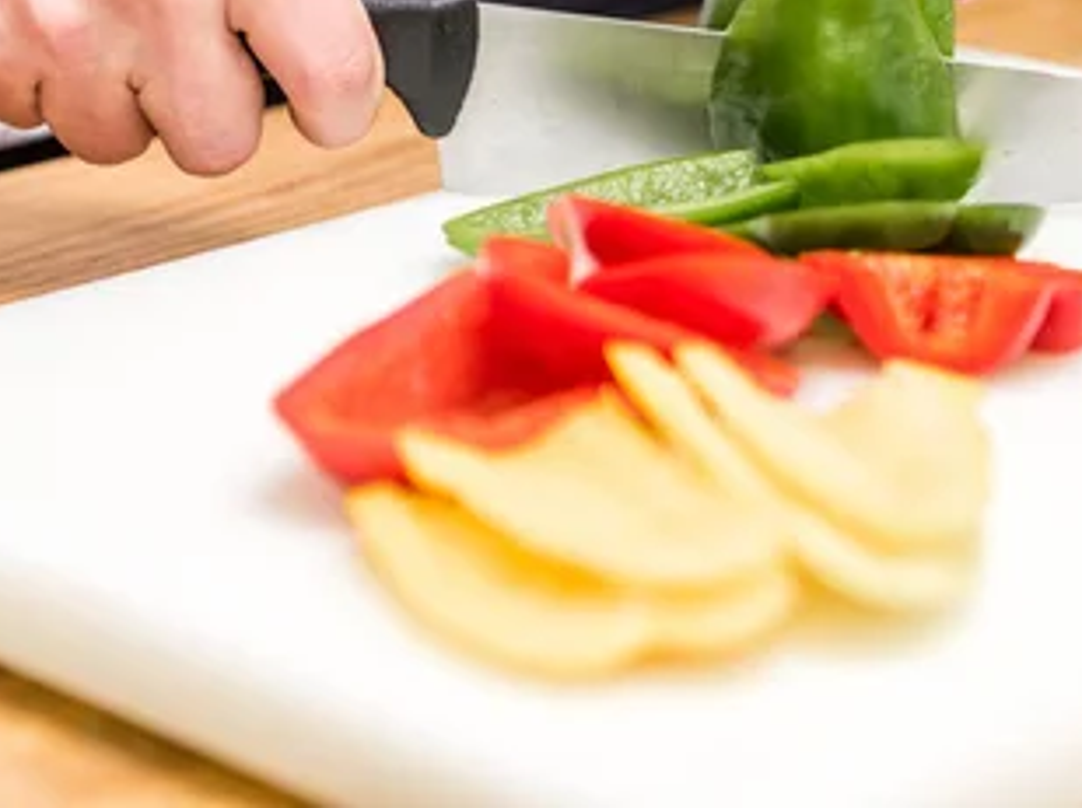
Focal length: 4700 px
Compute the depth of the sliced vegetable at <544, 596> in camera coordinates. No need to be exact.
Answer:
About 1.1 meters
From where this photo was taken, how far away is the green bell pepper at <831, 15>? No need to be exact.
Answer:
About 1.4 meters
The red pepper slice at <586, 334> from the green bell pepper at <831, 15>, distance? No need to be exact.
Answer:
About 0.2 meters
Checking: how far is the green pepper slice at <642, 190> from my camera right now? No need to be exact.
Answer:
About 1.4 meters
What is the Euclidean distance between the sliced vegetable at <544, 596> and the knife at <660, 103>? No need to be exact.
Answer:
About 0.4 meters
